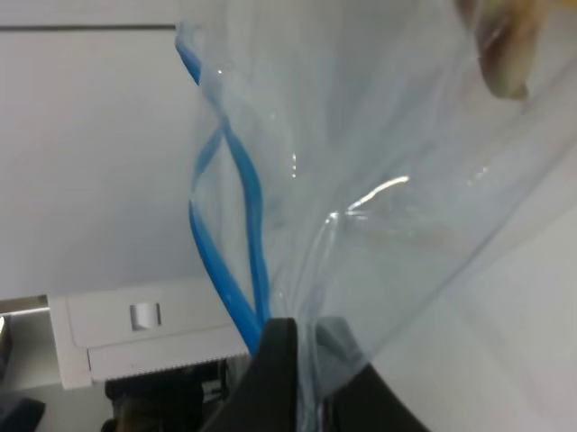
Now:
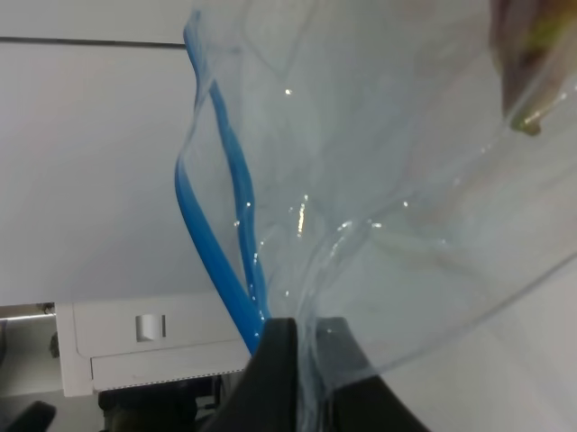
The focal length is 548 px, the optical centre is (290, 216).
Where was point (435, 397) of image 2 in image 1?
[399, 376]
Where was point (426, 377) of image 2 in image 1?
[391, 356]
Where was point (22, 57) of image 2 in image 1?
out of view
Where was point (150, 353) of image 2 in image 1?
[148, 341]
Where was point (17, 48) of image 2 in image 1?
out of view
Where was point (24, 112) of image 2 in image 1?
out of view
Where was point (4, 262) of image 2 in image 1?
out of view
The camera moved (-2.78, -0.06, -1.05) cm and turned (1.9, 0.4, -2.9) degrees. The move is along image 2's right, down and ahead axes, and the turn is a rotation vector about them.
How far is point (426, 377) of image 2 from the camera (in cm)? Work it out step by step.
Match in image 1: (391, 356)
Lens distortion: small
Without the rotation = (391, 356) rotated by (-1.9, -0.4, 2.9) degrees = (380, 380)
Disparity in x = 380 − 426 = -46 px
Pixels from centre = 380 − 290 = 90 px
Depth = (focal length × move right − pixels from centre × move ahead) / disparity = (548 × (-2.78) − 90 × (-1.05)) / (-46) = (-1523.44 − (-94.5)) / (-46) = -1428.94 / (-46) = 31.1 cm
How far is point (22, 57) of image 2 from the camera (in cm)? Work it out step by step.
Match in image 1: out of view, so can't triangulate
Estimated depth ≈ 67.3 cm
